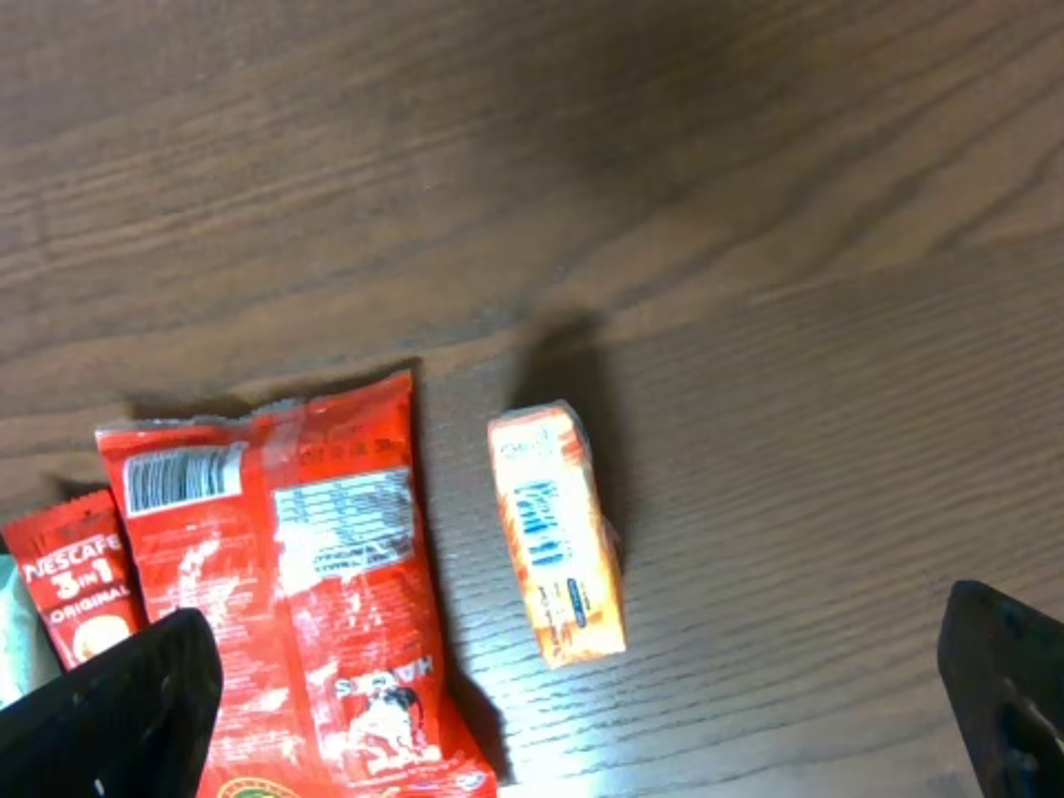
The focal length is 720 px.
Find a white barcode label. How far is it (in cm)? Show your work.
Pixel: (176, 477)
Edges: (125, 487), (241, 468)
Span in the image = √((241 − 125)² + (487 − 468)²) = 118 px
True span ≈ 4.0 cm
Depth = focal length × true span ÷ span in the image = 720 × 4.0 ÷ 118 = 24.4 cm
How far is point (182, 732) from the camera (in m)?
0.087
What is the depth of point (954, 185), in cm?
25.5
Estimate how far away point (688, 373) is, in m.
0.258
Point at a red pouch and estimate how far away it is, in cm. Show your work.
Pixel: (63, 541)
Edges: (34, 599), (127, 555)
Span in the image = √((127 − 34)² + (599 − 555)²) = 103 px
True span ≈ 3.4 cm
Depth = focal length × true span ÷ span in the image = 720 × 3.4 ÷ 103 = 23.8 cm
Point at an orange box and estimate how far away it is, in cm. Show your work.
Pixel: (550, 510)
Edges: (525, 408), (590, 659)
Span in the image = √((590 − 525)² + (659 − 408)²) = 259 px
True span ≈ 7.7 cm
Depth = focal length × true span ÷ span in the image = 720 × 7.7 ÷ 259 = 21.4 cm
